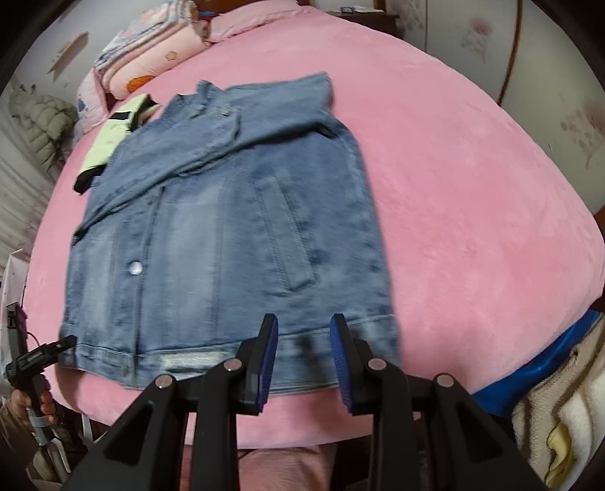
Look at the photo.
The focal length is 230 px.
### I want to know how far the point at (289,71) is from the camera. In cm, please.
39.3

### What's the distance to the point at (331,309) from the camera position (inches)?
6.2

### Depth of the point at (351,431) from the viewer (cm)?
13.4

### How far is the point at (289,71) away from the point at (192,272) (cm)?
48.3

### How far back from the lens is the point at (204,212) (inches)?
9.2

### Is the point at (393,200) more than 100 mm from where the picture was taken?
Yes.

